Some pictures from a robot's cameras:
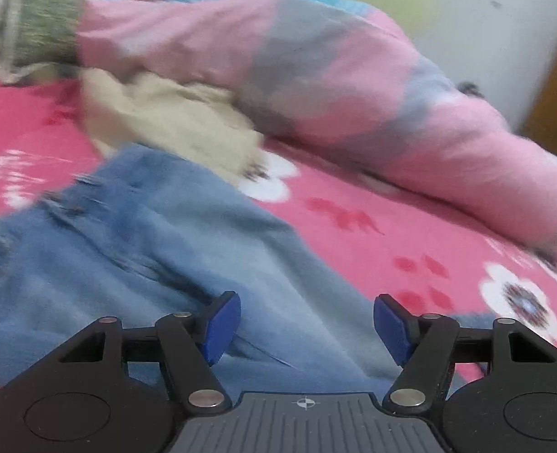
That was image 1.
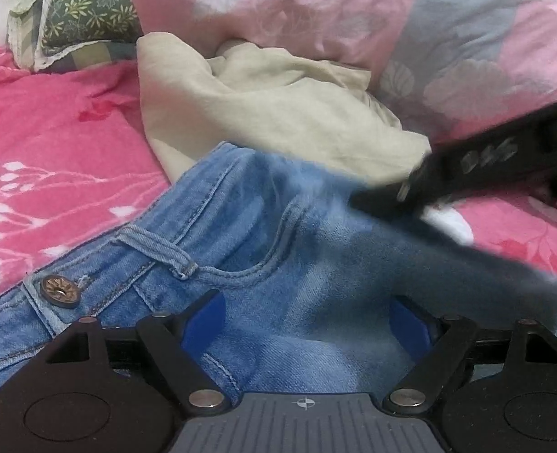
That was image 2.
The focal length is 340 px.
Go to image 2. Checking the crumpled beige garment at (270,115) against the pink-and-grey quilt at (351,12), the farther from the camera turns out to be the pink-and-grey quilt.
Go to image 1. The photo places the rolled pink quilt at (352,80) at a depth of 22.0 inches.
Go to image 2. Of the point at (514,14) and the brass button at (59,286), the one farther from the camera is the point at (514,14).
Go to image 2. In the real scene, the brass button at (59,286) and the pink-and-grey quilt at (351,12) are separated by 14.6 inches, point to point.
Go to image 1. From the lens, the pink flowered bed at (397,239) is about 21.5 inches away.
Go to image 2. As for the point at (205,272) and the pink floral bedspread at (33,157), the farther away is the pink floral bedspread at (33,157).
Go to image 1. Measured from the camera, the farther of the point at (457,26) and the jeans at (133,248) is the point at (457,26).
